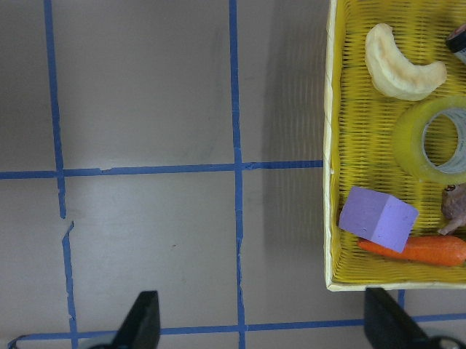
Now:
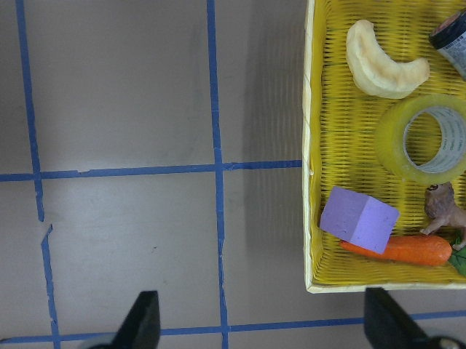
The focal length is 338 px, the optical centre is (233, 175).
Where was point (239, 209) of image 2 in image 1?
[257, 208]
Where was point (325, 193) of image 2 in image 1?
[344, 193]
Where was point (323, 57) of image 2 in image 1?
[342, 59]
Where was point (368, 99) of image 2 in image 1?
[386, 101]
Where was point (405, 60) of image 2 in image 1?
[422, 63]
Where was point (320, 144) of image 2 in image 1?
[339, 144]
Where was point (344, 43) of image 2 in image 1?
[362, 46]
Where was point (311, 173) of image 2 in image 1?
[331, 172]
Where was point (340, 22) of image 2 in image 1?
[359, 25]
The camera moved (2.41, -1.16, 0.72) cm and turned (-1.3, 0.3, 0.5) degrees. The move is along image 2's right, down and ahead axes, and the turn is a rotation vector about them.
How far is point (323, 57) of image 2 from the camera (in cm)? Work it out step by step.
Same point in image 1: (342, 59)
Lens distortion: small
Corrected for the turn = (342, 59) rotated by (1.3, -0.3, -0.5) degrees = (340, 50)
Shift in x = 340 - 323 = 17 px
Pixels from centre = 340 - 233 = 107 px
Depth = (focal length * move right - pixels from centre * move ahead) / shift = (338 * 2.41 - 107 * 0.72) / 17 = (814.58 - 77.04) / 17 = 737.54 / 17 = 43.4 cm
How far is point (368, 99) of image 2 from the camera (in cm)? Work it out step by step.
Same point in image 1: (386, 101)
Lens distortion: small
Corrected for the turn = (386, 101) rotated by (1.3, -0.3, -0.5) degrees = (384, 92)
Shift in x = 384 - 368 = 16 px
Pixels from centre = 384 - 233 = 151 px
Depth = (focal length * move right - pixels from centre * move ahead) / shift = (338 * 2.41 - 151 * 0.72) / 16 = (814.58 - 108.72) / 16 = 705.86 / 16 = 44.1 cm
